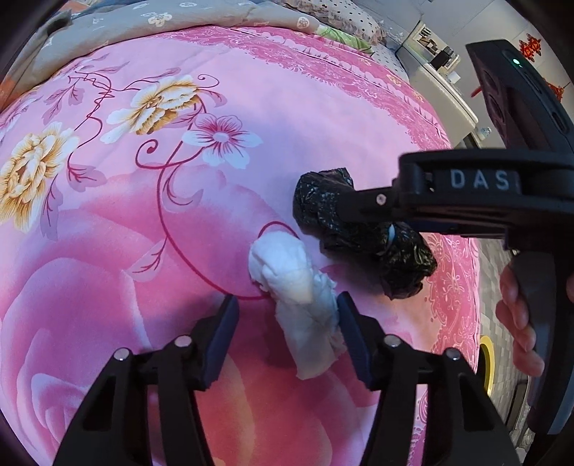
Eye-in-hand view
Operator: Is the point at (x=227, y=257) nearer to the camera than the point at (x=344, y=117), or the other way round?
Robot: point at (x=227, y=257)
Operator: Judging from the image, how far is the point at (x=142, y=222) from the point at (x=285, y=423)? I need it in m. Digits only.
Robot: 0.145
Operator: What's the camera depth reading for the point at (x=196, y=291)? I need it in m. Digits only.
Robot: 0.113
